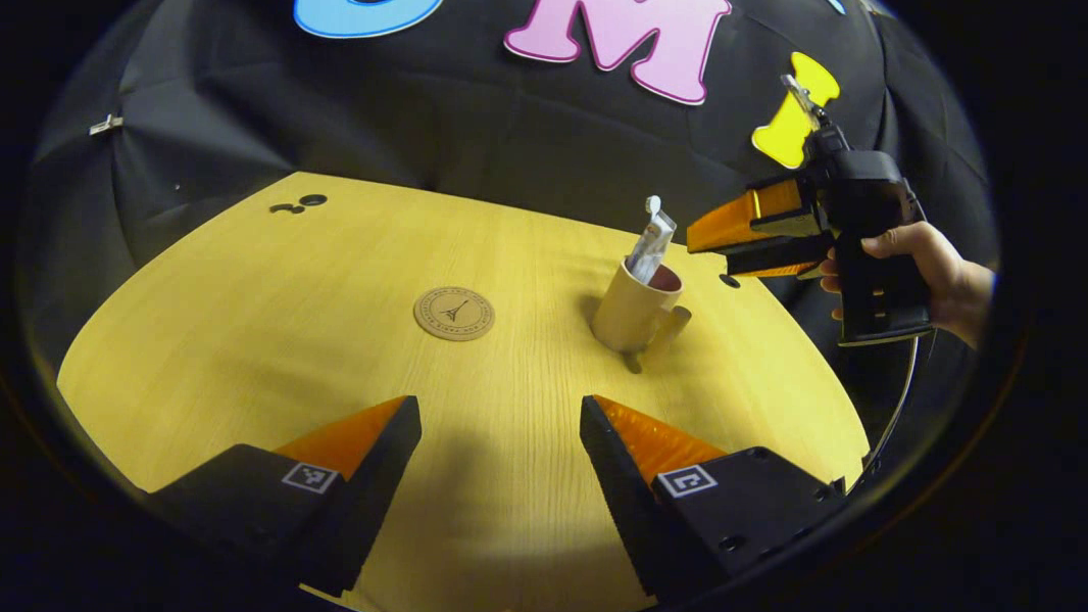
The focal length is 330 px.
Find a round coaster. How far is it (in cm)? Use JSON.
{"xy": [453, 311], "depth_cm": 36.2}
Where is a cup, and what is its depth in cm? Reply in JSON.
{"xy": [640, 321], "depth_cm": 33.0}
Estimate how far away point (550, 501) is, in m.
0.18
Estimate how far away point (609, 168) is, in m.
0.57
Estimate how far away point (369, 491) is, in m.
0.07
